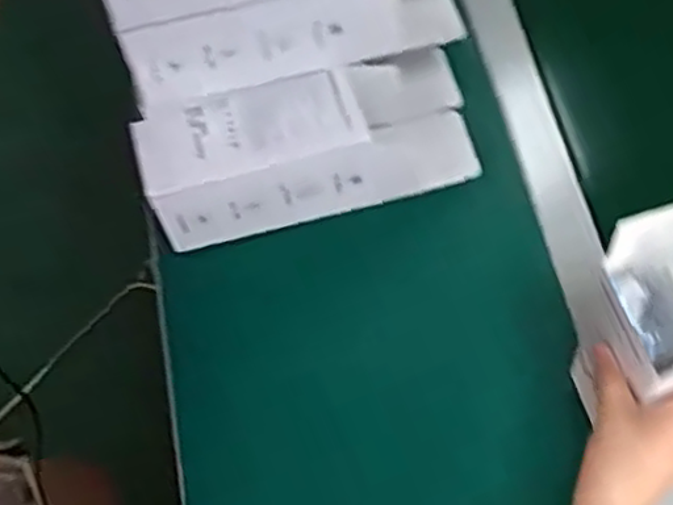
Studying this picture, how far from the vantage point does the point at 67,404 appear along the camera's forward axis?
1.11 metres

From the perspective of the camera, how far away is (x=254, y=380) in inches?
29.80

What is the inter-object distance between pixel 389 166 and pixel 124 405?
0.62m

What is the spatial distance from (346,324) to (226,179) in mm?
191

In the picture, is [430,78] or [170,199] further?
[430,78]

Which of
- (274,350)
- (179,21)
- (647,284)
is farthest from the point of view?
(274,350)

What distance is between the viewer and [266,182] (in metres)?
0.62

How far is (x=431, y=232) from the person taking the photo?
27.45 inches

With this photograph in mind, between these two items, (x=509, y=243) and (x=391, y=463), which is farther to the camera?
(x=391, y=463)

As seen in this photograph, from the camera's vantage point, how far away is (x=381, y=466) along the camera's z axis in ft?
2.54

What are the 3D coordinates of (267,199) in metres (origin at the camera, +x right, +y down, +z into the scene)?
(-0.048, -0.038, 0.639)

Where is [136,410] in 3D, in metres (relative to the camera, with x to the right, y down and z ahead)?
(-0.252, 0.208, 1.117)

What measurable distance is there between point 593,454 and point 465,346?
321 millimetres

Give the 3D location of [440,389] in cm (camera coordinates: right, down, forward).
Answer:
(9.9, 13.0, 76.3)

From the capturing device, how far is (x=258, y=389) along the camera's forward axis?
0.76 m

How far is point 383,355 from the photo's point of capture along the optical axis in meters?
0.75

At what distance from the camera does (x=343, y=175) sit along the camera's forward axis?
641 millimetres

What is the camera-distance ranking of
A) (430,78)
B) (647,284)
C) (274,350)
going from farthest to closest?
(274,350) > (430,78) > (647,284)

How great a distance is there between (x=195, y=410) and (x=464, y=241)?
0.28m

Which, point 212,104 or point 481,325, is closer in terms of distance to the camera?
point 212,104

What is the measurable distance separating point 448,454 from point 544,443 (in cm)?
9.4

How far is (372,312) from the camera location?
73.5 centimetres

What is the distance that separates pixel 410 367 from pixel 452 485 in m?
0.13
